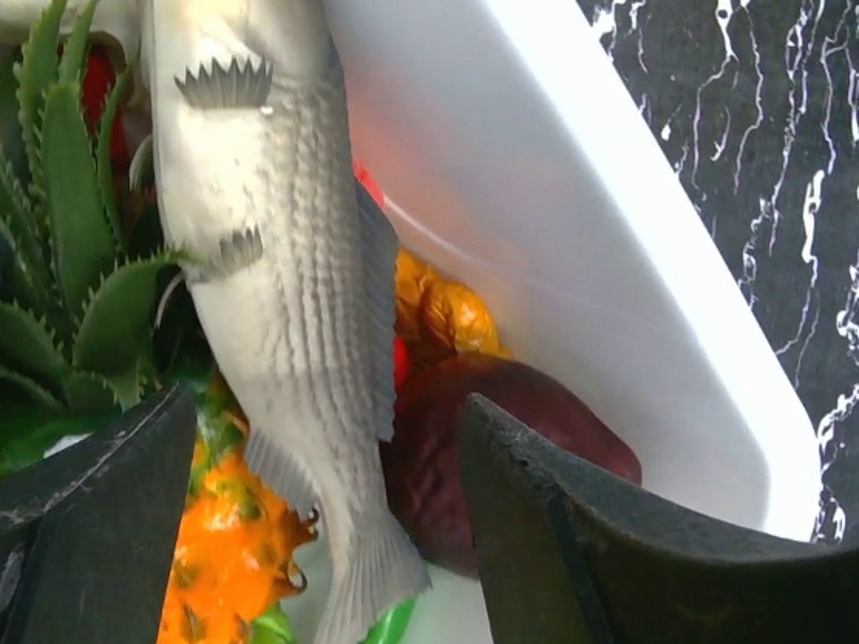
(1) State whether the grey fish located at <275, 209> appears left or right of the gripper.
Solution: Left.
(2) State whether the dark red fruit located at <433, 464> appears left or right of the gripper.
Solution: Right.
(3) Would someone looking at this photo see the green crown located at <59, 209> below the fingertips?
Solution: No.
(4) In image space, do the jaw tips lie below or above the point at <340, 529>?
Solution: Above.
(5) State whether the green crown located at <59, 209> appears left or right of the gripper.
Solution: Left.
